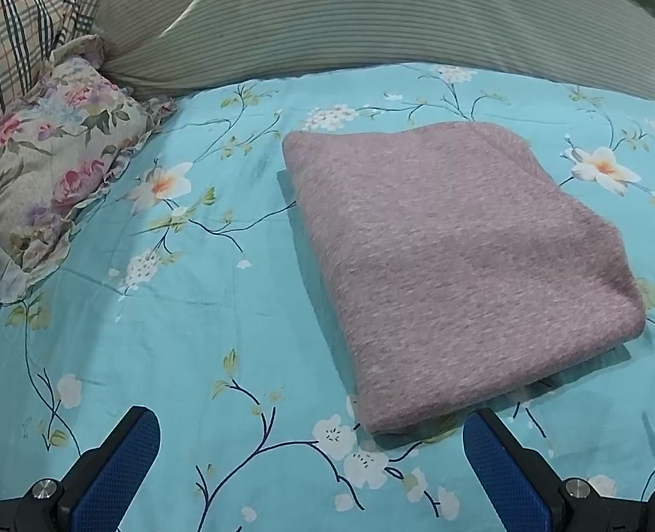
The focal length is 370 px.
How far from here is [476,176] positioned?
11.66 inches

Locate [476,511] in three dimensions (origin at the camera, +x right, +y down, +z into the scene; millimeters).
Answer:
(80, 125, 150)

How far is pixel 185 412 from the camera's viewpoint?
0.213 metres

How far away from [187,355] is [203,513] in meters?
0.115

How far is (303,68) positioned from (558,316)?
548 millimetres

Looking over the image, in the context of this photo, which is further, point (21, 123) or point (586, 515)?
point (21, 123)

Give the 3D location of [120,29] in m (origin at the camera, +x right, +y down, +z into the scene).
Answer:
(-0.362, -0.442, 0.491)

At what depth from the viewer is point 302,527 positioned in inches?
6.15

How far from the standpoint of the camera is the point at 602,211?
1.046 feet

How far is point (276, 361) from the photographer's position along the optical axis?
238mm

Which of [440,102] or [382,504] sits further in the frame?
[440,102]

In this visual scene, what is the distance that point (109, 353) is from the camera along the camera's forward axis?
0.830 ft

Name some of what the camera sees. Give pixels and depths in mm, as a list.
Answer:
- green striped pillow (348, 3): 486 mm
- pinkish-mauve knitted garment (455, 254): 230 mm
- turquoise floral bedspread (151, 368): 240 mm
- small floral cushion (44, 170): 365 mm

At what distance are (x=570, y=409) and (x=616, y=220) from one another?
0.242 m

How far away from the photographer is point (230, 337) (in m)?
0.255

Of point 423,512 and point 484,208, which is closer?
point 423,512

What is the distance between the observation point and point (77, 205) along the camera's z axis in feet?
1.328

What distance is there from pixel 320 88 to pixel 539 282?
0.443 metres
